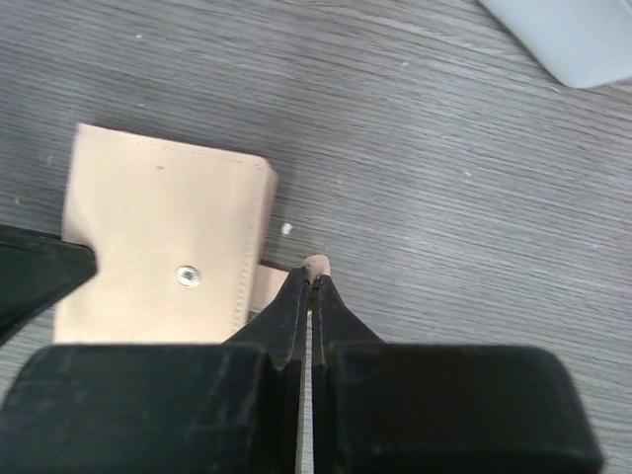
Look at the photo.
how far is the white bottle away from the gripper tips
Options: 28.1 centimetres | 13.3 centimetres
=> 13.3 centimetres
